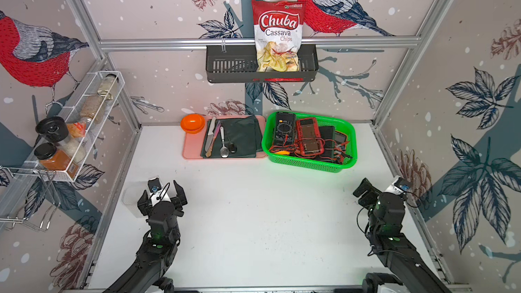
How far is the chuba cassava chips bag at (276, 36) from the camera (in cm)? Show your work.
Edge pixels: (274, 71), (278, 0)
Real size: about 22.9 cm
Apparent size = sqrt((278 - 274)^2 + (71 - 0)^2) = 71 px
Focal length: about 250 px
Depth = focal length * real size / apparent size = 250 * 22.9 / 71 = 80.6 cm
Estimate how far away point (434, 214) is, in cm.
91.9
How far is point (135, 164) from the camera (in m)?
1.087
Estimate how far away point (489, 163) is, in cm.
70.7
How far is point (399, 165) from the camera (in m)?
1.119
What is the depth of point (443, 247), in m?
0.879
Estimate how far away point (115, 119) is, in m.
1.116
